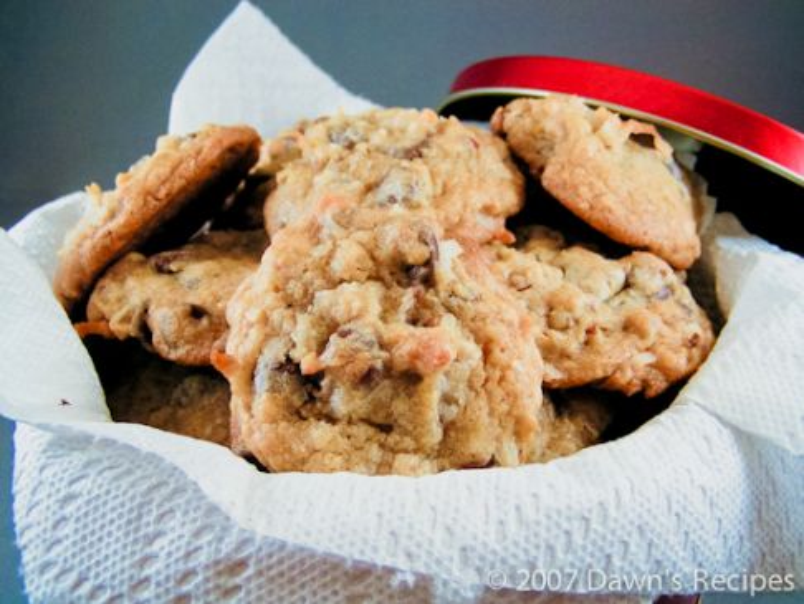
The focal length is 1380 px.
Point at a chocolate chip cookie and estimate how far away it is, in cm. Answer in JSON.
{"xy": [378, 351], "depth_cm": 29.6}
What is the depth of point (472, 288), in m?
0.311
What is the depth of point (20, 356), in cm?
32.4
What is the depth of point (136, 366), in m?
0.362
